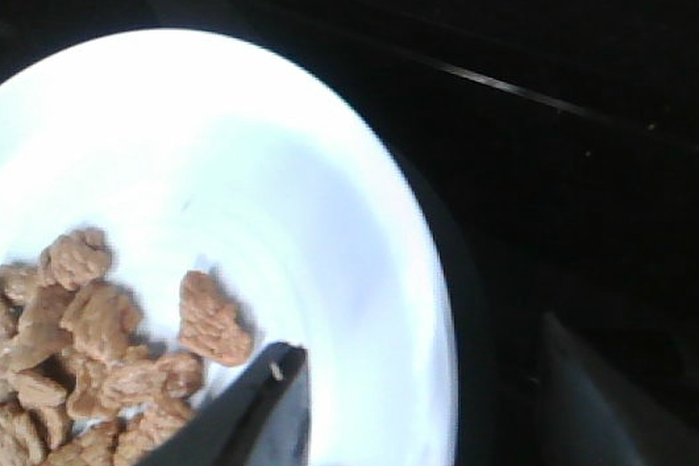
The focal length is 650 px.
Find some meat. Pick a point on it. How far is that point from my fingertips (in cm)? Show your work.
Where the fingertips would meet: pixel (424, 385), depth ≈ 11.7 cm
Meat: pixel (77, 258), depth ≈ 18.5 cm
Ahead = object depth − fingertip depth = 18.5 − 11.7 = 6.8 cm
Right of the fingertips ≈ -9.6 cm
Down from the fingertips ≈ -1.7 cm
Straight-line distance = √(ahead² + right² + down²) = √(6.8² + (-9.6)² + (-1.7)²) = 11.9 cm
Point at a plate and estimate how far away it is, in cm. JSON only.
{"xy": [184, 142], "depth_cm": 18.5}
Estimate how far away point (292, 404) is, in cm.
10.4
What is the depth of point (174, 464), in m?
0.076
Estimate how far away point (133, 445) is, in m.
0.163
